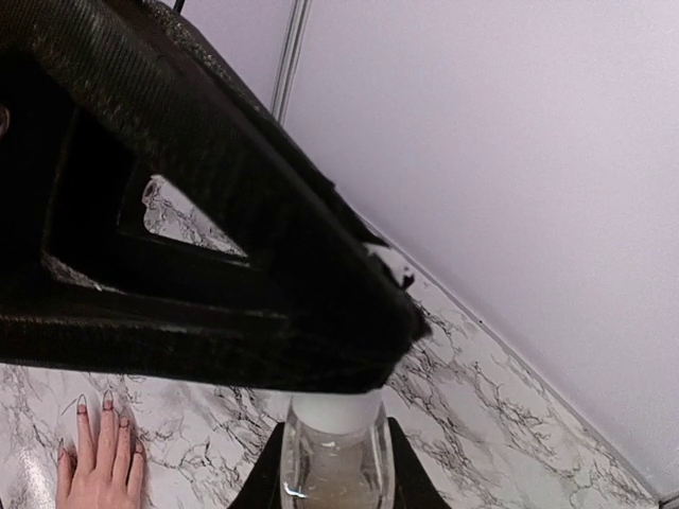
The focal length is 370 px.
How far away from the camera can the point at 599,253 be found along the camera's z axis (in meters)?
0.43

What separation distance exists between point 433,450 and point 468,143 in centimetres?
45.7

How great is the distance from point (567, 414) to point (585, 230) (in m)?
0.29

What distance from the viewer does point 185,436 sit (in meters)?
0.34

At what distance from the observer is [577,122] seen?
1.333ft

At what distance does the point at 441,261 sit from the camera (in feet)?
2.12

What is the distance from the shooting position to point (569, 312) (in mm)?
483

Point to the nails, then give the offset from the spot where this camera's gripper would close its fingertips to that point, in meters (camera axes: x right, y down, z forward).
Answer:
[107,401], offset (-0.231, 0.104, 0.216)

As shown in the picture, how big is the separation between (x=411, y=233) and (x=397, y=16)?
411 millimetres

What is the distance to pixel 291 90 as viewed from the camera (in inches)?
32.41

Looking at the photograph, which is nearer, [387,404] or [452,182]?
[387,404]

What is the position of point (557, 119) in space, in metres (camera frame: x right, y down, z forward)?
(0.324, -0.188, 0.428)

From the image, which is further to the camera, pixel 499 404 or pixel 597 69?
pixel 499 404

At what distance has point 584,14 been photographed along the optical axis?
0.34m

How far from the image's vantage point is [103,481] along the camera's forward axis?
246mm

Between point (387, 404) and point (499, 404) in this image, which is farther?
point (499, 404)

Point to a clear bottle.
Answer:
(335, 466)

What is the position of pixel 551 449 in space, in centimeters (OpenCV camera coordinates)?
(32.5, 29.0, 41.4)

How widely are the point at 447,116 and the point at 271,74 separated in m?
0.45
